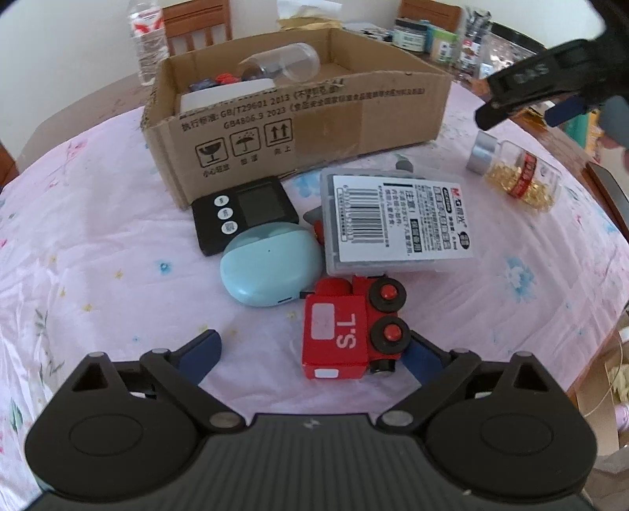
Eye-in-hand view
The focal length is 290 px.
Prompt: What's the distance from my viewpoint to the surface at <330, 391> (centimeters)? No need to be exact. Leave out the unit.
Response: 14

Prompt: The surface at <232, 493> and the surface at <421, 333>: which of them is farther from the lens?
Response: surface at <421, 333>

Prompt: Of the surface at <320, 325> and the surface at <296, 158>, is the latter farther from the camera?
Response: Yes

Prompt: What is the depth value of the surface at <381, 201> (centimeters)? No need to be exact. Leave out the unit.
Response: 14

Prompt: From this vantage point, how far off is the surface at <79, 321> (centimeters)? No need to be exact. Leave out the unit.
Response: 15

